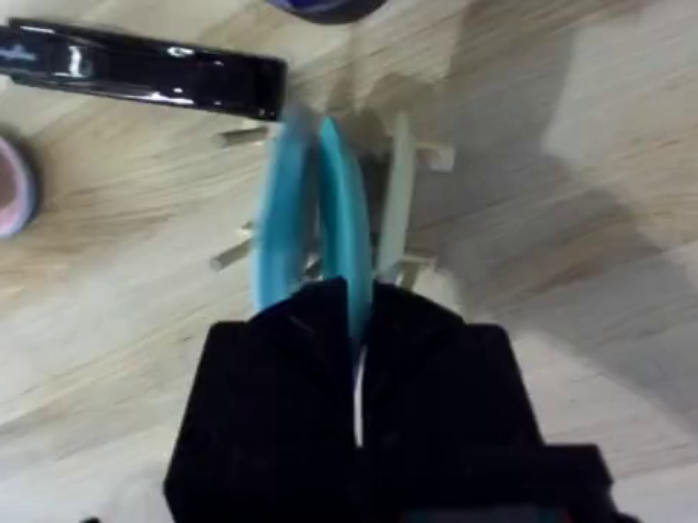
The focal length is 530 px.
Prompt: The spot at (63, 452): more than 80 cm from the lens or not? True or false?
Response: False.

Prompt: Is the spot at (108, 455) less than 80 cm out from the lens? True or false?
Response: True.

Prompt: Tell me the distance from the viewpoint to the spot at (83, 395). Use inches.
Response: ~16.5 in.

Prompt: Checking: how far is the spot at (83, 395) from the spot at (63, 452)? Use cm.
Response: ~6.2 cm.

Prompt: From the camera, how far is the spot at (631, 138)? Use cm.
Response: ~28.6 cm.

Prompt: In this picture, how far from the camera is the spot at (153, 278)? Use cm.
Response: ~37.7 cm.

